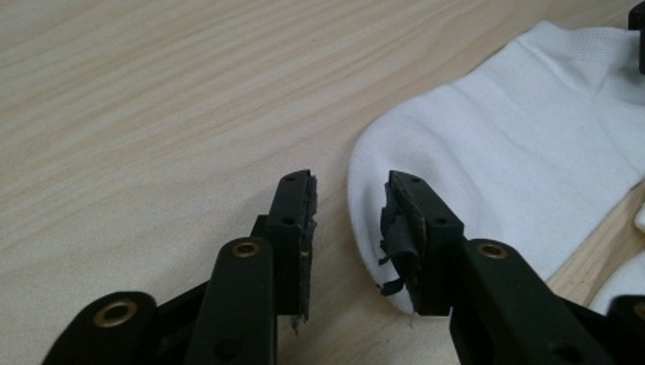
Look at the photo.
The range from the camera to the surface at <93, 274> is 9.7 centimetres.
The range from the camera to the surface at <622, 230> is 13.0 centimetres.
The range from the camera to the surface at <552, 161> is 14.0 centimetres.
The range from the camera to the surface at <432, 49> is 16.1 centimetres.
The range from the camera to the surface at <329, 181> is 12.0 centimetres.
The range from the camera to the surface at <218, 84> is 13.4 centimetres.
